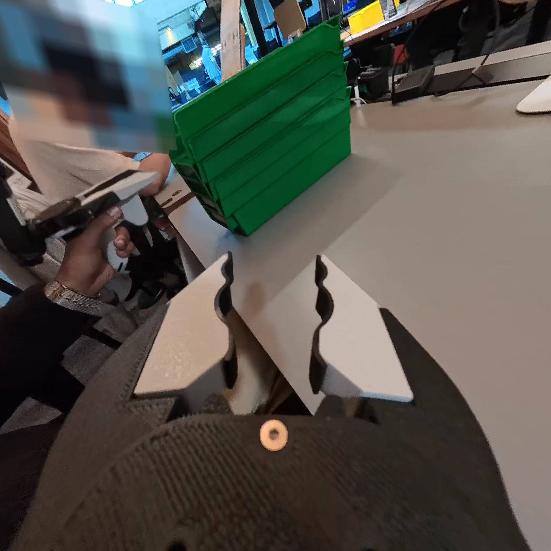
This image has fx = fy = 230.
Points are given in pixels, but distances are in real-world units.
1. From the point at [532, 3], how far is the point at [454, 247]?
Approximately 371.5 centimetres.
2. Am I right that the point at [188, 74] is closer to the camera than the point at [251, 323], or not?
No.
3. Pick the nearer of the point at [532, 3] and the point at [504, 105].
The point at [504, 105].
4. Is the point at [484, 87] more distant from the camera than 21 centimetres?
Yes.
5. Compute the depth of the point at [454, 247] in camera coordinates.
Approximately 22.3 centimetres.
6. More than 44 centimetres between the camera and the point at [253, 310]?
No.
